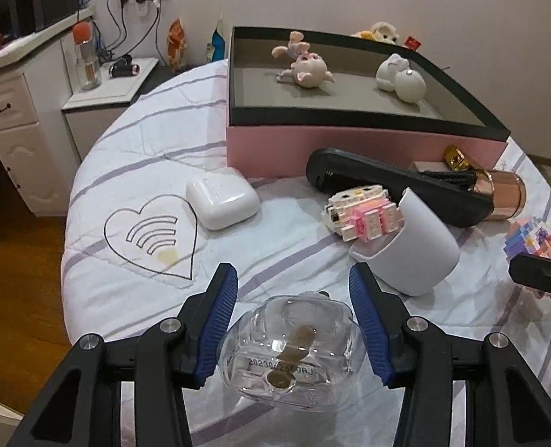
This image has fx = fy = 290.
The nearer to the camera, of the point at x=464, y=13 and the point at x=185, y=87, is the point at x=185, y=87.
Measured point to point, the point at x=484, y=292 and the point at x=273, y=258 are 155 millimetres apart.
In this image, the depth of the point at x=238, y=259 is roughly 170 millimetres.
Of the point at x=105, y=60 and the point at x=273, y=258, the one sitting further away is the point at x=105, y=60.
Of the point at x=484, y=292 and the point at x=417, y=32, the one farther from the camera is the point at x=417, y=32.
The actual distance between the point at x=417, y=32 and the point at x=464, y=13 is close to 311 millimetres.
